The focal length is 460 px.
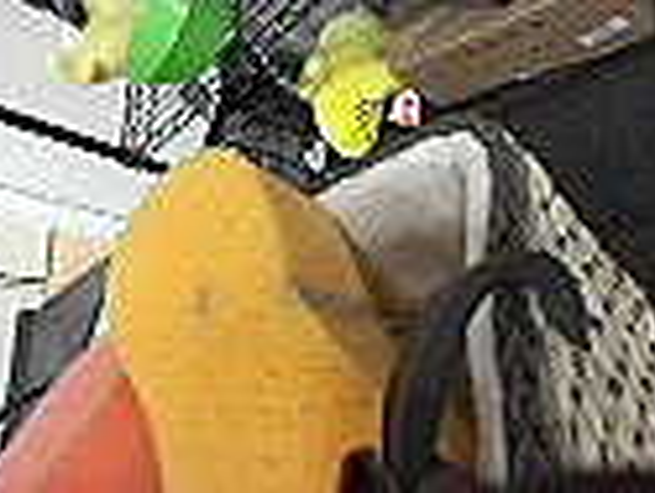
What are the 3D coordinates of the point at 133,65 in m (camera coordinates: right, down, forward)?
(-0.293, -0.274, 0.681)

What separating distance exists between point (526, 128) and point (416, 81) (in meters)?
0.309

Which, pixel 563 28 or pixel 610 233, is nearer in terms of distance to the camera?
pixel 563 28

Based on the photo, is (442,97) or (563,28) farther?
(442,97)

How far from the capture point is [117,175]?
1587 mm

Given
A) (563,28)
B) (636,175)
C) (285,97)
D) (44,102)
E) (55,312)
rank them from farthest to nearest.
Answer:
(55,312)
(44,102)
(285,97)
(636,175)
(563,28)

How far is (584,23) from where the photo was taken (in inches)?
23.63

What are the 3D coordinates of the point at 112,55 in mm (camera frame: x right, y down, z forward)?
(-393, -350, 821)

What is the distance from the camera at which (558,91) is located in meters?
0.893

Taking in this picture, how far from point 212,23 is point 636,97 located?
0.708m

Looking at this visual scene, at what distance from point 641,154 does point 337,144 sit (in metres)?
0.512

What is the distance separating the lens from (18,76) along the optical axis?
3.769ft

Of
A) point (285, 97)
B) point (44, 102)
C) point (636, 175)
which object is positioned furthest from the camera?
point (44, 102)

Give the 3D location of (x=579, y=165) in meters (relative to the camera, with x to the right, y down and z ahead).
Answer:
(0.452, -0.146, 0.844)

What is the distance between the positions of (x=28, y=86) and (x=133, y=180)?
0.496 metres

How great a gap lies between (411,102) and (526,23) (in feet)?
0.851

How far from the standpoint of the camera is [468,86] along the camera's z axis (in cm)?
74.9

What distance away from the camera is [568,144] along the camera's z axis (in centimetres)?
86.4

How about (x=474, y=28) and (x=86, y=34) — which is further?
(x=86, y=34)

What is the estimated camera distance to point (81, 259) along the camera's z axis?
255.6cm

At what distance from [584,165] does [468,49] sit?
338 millimetres

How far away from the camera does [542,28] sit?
61.3 centimetres

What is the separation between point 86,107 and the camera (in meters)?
1.297
